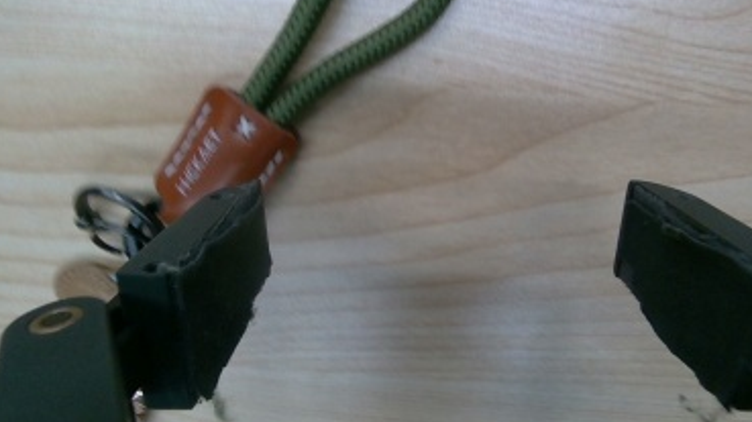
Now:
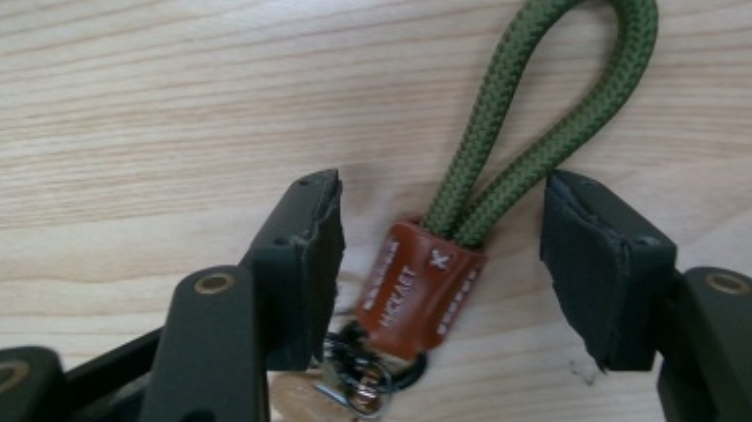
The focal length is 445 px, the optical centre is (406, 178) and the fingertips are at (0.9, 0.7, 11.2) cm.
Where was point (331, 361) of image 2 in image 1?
[126, 239]
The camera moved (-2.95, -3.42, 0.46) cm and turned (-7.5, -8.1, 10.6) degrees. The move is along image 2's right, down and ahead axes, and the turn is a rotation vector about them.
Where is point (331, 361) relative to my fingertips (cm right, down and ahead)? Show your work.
Match in image 1: (126, 239)
Lens distortion: small
Without the rotation = (126, 239) rotated by (7.5, 8.1, -10.6) degrees = (219, 219)
Parallax in y = 219 - 361 = -142 px
Pixels from centre = 219 - 178 = 41 px
Depth = (focal length · move down - pixels from centre · move ahead) / parallax = (445 · (-3.42) - 41 · 0.46) / (-142) = (-1521.9 - 18.86) / (-142) = -1540.76 / (-142) = 10.9 cm
Right of the camera = (x - centre x) · depth / focal length = (331 - 406) · 10.9 / 445 = -1.8 cm
Down from the camera = (y - centre y) · depth / focal length = (361 - 178) · 10.9 / 445 = 4.5 cm
Offset = (right, down, depth) - fingertips = (-1.8, 4.5, 10.9) - (0.9, 0.7, 11.2) = (-2.7, 3.8, -0.3) cm
Between the fingers? no
